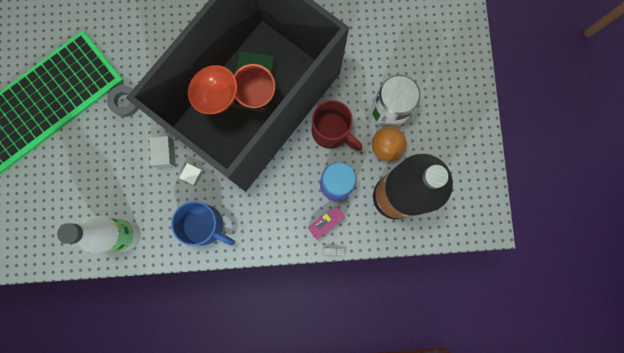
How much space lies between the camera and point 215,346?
156.8cm

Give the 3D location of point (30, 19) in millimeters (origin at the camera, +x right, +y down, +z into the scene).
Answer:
(-565, -315, 1007)

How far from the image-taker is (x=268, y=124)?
760mm

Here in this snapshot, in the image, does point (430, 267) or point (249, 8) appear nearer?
point (249, 8)

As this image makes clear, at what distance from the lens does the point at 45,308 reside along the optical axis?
157.7 centimetres

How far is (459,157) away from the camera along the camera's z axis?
98.0 cm

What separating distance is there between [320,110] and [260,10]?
227 mm

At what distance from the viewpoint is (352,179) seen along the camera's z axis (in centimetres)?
87.2

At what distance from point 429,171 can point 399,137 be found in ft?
0.89

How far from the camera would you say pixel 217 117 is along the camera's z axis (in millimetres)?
983

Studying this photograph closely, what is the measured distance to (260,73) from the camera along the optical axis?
93.3 cm

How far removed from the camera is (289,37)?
3.238 ft

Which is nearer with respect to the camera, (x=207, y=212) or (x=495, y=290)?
(x=207, y=212)

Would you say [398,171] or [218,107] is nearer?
[398,171]

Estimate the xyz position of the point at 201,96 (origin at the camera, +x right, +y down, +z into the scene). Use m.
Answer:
(-0.187, -0.136, 0.853)

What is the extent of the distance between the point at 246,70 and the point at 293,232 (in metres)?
0.32

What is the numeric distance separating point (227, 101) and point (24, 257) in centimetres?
49.8
